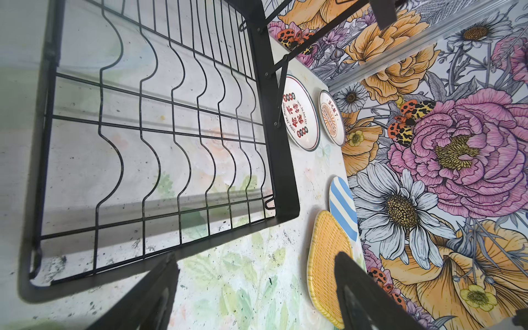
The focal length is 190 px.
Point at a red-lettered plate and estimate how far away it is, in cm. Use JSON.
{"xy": [299, 113], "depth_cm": 52.1}
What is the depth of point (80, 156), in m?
0.175
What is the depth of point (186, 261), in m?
0.223
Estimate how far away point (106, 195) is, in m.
0.182
